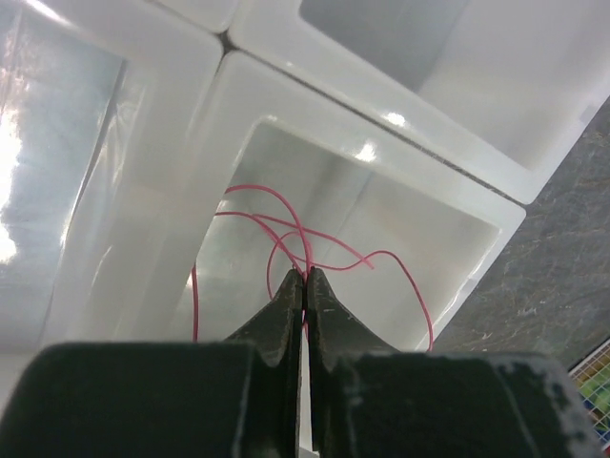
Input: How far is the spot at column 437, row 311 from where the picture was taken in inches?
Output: 5.8 inches
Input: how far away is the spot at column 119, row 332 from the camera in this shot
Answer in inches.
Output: 3.5 inches
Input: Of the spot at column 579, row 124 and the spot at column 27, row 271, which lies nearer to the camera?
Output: the spot at column 579, row 124
